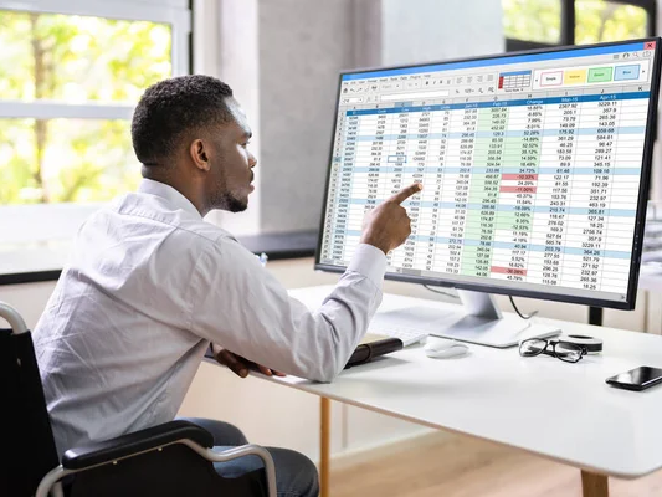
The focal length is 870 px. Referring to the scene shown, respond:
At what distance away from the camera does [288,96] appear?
9.38ft

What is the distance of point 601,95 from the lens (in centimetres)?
151

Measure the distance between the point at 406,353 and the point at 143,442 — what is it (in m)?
0.58

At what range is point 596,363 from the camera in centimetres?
152

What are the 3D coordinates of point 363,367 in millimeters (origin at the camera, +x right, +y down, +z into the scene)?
(55, 203, 1502)

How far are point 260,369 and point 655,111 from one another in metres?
0.79

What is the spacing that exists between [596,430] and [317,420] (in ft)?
5.56

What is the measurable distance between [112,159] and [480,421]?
184 centimetres

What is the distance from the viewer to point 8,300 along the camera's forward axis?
209 centimetres

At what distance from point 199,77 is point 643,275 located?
139 centimetres

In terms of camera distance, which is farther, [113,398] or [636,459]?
[113,398]

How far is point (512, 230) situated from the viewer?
5.27 feet

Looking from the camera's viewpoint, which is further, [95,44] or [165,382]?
[95,44]

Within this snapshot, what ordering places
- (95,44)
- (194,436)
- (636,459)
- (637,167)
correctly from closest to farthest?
(636,459), (194,436), (637,167), (95,44)

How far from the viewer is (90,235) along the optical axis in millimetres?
1407

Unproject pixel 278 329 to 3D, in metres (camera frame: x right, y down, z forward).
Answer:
(-0.08, 0.12, 1.31)

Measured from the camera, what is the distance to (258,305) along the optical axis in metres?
1.29

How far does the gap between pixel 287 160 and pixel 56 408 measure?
168 centimetres

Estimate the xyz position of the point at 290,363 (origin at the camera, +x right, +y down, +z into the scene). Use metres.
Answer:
(-0.06, 0.18, 1.33)

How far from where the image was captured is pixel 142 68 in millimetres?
2749

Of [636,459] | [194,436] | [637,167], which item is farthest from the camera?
[637,167]

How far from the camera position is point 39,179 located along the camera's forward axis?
2607 mm

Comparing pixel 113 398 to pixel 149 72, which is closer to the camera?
pixel 113 398
